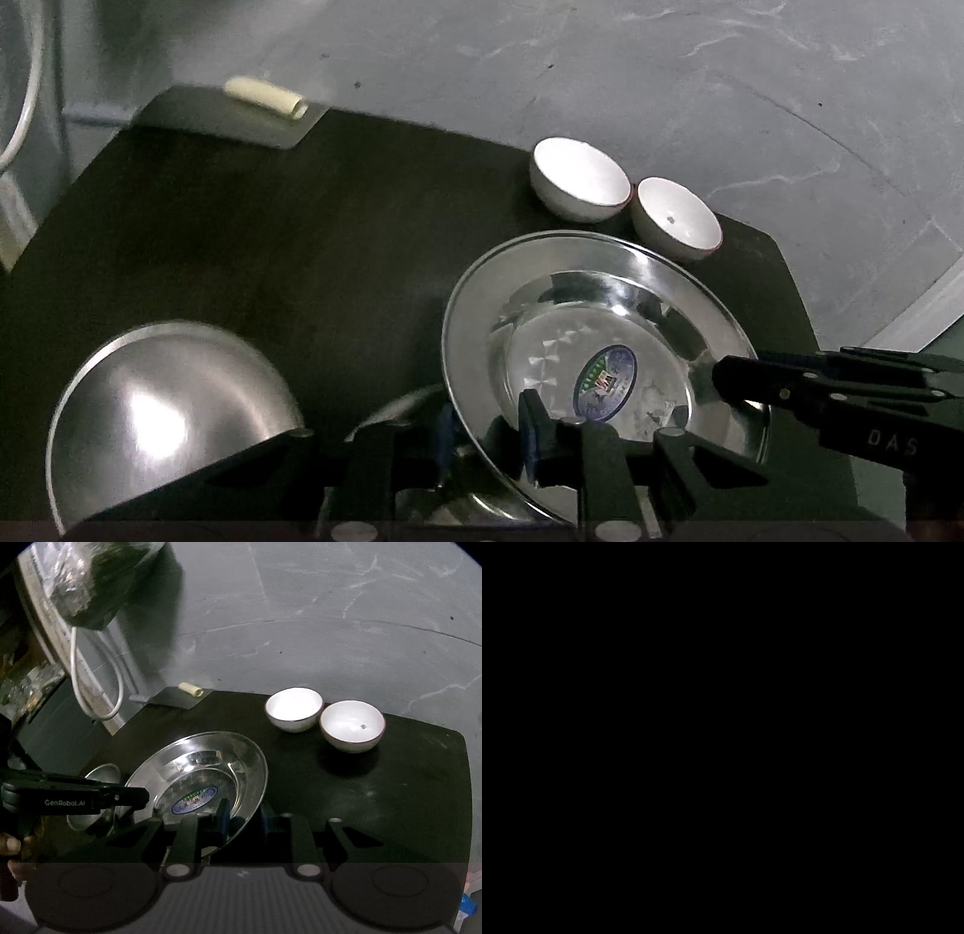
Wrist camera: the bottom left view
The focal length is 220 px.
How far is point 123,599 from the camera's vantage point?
1.058 ft

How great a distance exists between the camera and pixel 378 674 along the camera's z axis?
26.8cm

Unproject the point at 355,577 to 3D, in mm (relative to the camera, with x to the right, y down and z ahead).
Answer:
(136, -215, 186)

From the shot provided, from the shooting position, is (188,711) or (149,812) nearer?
(149,812)

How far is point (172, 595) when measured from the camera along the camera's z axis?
346 millimetres

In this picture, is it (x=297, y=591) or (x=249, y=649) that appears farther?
(x=249, y=649)

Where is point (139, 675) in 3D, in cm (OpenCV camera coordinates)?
(-33.2, -24.8, 63.5)

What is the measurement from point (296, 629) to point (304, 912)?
1.118ft

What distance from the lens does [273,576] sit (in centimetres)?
24.1

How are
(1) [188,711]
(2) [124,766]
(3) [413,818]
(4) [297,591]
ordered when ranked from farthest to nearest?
1. (1) [188,711]
2. (2) [124,766]
3. (4) [297,591]
4. (3) [413,818]

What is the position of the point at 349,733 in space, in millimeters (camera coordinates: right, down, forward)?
(147, -27, 284)

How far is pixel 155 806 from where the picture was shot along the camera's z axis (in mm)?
201

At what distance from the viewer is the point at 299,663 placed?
335mm

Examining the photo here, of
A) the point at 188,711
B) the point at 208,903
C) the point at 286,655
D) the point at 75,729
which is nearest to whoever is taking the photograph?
the point at 208,903

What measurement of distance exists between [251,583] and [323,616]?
119mm

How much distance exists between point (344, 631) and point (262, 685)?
0.193m

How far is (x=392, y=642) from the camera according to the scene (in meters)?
0.222

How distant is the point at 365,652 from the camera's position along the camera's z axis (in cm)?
25.7

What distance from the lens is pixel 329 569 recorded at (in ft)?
0.643

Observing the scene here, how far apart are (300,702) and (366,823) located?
0.679 feet

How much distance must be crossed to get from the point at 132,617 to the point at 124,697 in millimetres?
346

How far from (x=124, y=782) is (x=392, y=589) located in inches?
20.12

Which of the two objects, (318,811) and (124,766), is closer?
(318,811)
